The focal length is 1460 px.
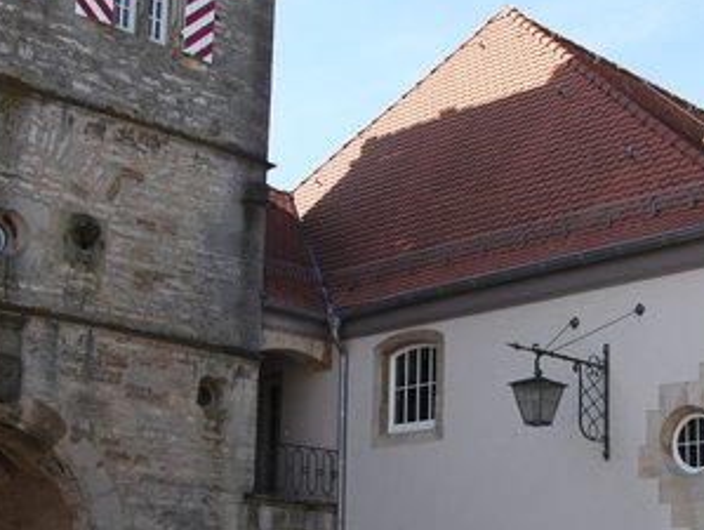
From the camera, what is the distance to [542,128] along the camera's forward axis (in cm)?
2174

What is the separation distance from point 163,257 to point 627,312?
5.93 m

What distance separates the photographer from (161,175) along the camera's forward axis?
62.4 feet

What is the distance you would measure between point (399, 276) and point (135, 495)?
18.2 ft

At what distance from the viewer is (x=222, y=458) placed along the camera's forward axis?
19124 millimetres

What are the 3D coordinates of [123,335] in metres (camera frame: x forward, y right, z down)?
(18.22, -2.83, 0.88)

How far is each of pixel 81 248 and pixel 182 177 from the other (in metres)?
1.88

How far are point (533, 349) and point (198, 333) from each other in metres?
4.47

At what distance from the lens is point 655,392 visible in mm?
17337

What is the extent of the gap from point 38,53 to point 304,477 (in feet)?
24.4

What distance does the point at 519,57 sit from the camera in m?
23.8

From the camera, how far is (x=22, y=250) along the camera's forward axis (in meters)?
17.5

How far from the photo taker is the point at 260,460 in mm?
22580

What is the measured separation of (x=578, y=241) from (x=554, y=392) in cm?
296

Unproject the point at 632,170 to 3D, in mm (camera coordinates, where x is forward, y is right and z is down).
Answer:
(19365, 3719, -1247)

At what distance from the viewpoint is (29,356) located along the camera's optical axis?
17.3m

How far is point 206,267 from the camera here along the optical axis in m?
19.3

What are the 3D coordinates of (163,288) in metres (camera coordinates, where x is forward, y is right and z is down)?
(18.80, -2.41, 0.31)

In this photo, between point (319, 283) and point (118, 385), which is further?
point (319, 283)

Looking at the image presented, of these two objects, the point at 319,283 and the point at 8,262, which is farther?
the point at 319,283

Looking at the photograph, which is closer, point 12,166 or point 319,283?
point 12,166
